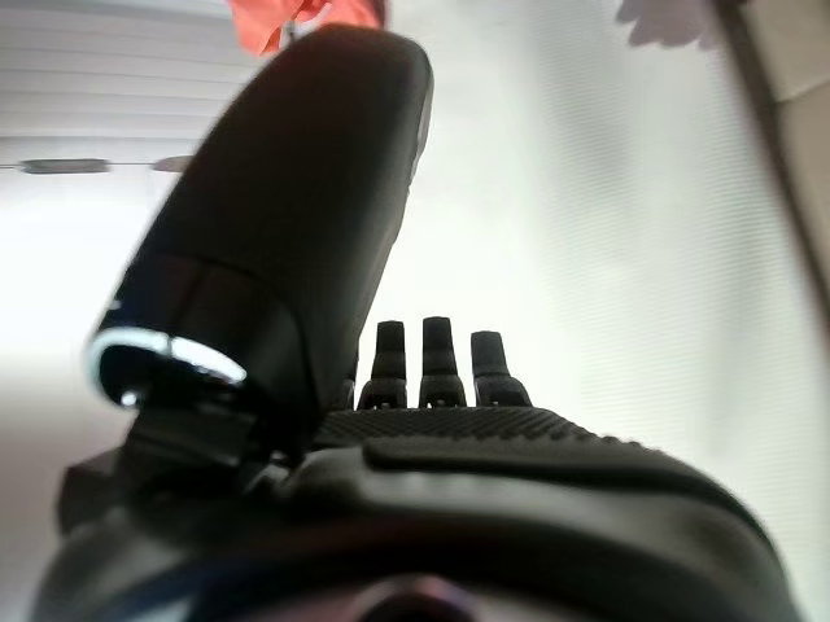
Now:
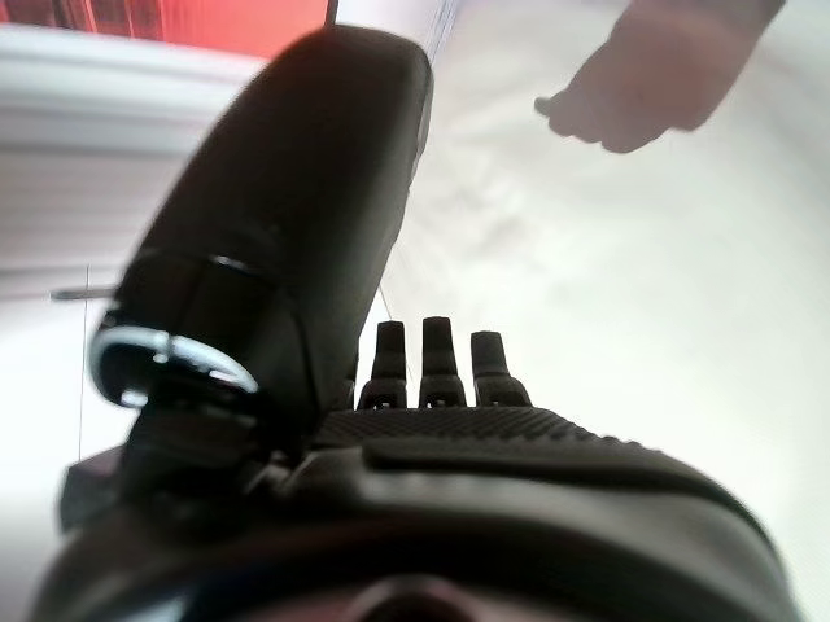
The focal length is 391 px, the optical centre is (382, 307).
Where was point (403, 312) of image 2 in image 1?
hidden
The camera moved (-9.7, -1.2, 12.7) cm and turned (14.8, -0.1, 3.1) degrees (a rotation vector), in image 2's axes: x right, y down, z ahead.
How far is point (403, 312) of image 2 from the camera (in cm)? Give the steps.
Same point in image 1: hidden, so can't triangulate
Estimated depth ≈ 57.0 cm
